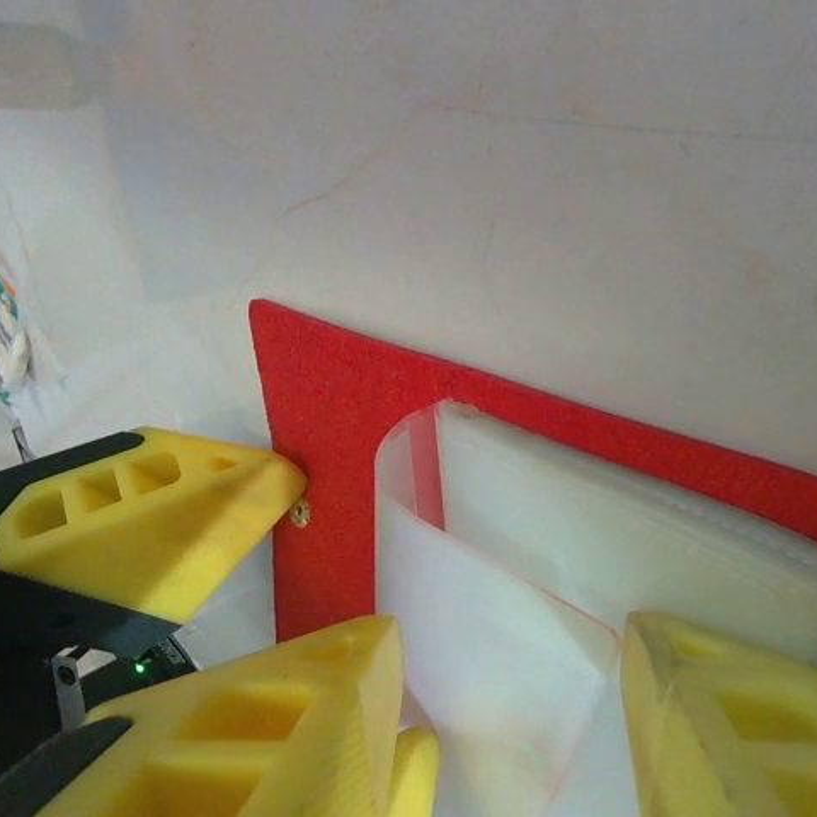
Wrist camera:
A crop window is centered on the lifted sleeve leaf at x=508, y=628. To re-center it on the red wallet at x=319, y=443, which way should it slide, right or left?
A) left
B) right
A
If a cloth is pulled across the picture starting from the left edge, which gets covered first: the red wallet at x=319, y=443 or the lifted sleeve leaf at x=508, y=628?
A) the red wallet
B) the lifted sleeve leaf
A
